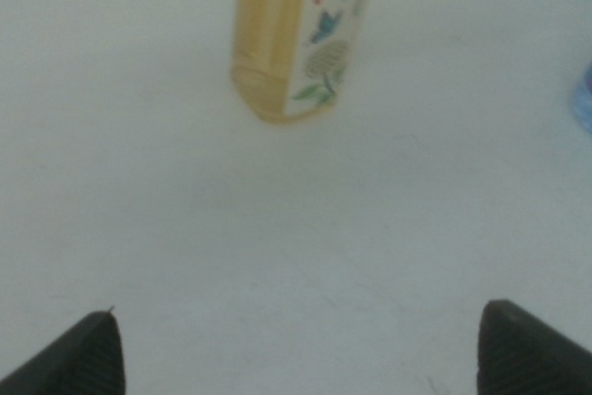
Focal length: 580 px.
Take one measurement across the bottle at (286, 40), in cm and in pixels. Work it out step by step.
True span ≈ 6.6 cm
Opposite edges: (235, 36), (352, 47)
Apparent span = √((352 - 235)² + (47 - 36)²) = 118 px
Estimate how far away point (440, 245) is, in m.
0.320
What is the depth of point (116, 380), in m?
0.114
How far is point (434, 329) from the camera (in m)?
0.290
